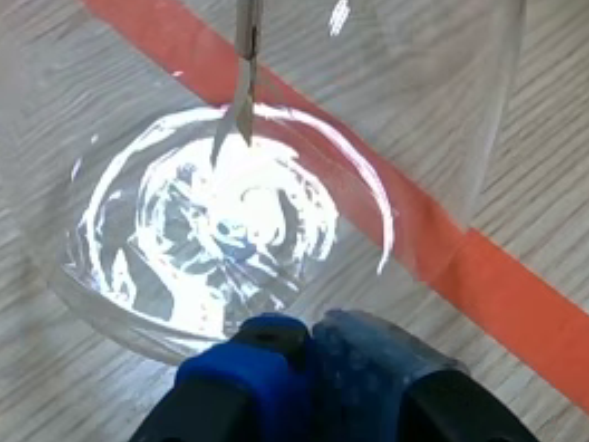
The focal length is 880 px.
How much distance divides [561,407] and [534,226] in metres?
0.046

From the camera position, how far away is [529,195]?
0.210 metres

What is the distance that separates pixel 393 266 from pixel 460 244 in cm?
2.2

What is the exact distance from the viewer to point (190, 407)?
0.320ft

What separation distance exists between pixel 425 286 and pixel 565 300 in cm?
3.0

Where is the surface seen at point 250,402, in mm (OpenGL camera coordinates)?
(-5, -21, -102)

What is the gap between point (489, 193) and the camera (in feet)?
0.688

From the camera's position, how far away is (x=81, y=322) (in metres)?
0.179

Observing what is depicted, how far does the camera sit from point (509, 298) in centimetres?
19.0

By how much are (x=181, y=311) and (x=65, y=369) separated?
2.6 centimetres

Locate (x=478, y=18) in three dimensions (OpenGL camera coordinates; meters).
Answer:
(0.030, 0.033, -0.152)

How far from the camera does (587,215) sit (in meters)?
0.207

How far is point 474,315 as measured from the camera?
18.7 cm

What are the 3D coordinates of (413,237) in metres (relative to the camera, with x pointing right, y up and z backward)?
(0.024, -0.004, -0.185)

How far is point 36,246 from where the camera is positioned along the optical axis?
185 millimetres

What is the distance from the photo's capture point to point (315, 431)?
0.406 ft
